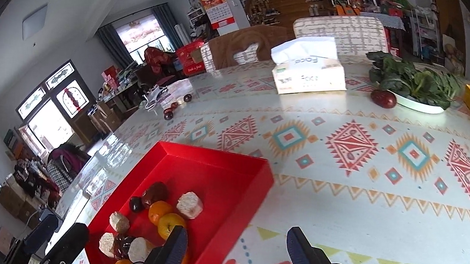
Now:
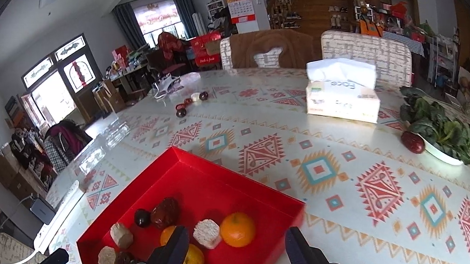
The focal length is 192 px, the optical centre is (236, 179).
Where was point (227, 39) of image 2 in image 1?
[207, 44]
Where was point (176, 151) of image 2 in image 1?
[163, 144]
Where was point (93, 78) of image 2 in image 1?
[86, 101]
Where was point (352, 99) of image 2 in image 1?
[317, 71]
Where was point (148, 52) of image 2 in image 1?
[137, 69]
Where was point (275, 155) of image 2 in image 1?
[249, 133]
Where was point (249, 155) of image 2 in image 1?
[226, 137]
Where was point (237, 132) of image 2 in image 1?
[216, 121]
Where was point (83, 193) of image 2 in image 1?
[88, 200]
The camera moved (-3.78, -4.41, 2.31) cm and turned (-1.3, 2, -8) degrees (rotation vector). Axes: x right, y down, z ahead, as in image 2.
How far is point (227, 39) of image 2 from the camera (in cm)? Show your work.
Same point in image 1: (207, 44)
Lens distortion: too large to triangulate
Estimated depth ≈ 78.7 cm
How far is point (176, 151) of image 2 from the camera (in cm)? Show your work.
Same point in image 1: (163, 144)
Lens distortion: small
Corrected for the turn = (163, 144) rotated by (1.3, -2, 8) degrees = (161, 128)
Parallax in y = 128 - 151 = -23 px
Pixels from centre = 128 - 179 = -51 px
Depth = (focal length × move down - pixels from centre × move ahead) / parallax = (192 × (-4.41) - (-51) × 2.31) / (-23) = (-846.72 - (-117.81)) / (-23) = -728.91 / (-23) = 31.7 cm
